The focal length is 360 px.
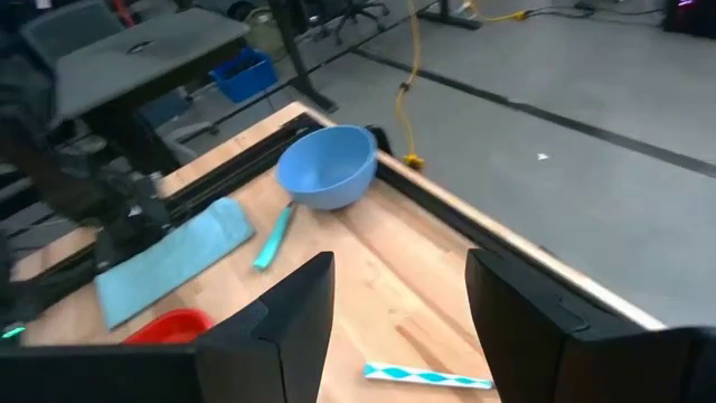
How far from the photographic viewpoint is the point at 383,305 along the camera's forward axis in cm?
42.1

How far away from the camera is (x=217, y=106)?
297.3cm

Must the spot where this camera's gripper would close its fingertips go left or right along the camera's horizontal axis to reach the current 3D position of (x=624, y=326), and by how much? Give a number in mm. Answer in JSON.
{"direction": "right", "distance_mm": 34}

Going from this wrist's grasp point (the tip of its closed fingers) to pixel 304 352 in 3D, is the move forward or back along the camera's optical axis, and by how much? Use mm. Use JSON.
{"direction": "back", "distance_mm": 37}

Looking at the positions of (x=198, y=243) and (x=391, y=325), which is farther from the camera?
(x=198, y=243)

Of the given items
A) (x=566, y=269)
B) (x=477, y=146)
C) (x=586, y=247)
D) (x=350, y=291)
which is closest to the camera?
(x=566, y=269)

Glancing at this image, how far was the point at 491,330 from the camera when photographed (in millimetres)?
86

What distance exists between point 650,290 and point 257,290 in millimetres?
1277

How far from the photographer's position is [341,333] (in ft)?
1.34

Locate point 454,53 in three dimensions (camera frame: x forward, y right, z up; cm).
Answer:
(269.8, 67.1, 110.6)

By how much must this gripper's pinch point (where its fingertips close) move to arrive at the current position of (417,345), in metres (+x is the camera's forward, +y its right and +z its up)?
(0.269, 0.045, -0.131)

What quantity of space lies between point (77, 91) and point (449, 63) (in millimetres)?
2296

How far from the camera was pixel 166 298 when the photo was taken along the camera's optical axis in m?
0.52

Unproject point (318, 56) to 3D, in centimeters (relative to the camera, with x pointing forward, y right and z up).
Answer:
(329.9, -42.0, 132.1)

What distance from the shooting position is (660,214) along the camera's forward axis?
1351 millimetres

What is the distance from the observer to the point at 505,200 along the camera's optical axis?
158.7 centimetres

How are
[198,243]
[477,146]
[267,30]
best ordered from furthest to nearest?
[267,30], [477,146], [198,243]

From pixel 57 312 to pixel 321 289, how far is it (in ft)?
2.19

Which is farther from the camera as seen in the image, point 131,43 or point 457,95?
point 457,95

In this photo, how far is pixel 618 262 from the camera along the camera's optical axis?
125.9 centimetres

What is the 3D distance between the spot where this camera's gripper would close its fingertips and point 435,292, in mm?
324

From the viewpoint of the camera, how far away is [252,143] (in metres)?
0.75

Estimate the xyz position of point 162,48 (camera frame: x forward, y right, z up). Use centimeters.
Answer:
(94.8, -53.0, 40.3)

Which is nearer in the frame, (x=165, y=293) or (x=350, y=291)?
(x=350, y=291)

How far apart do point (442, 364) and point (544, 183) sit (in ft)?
4.78

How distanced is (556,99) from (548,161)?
1.750 ft

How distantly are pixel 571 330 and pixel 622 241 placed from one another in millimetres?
1550
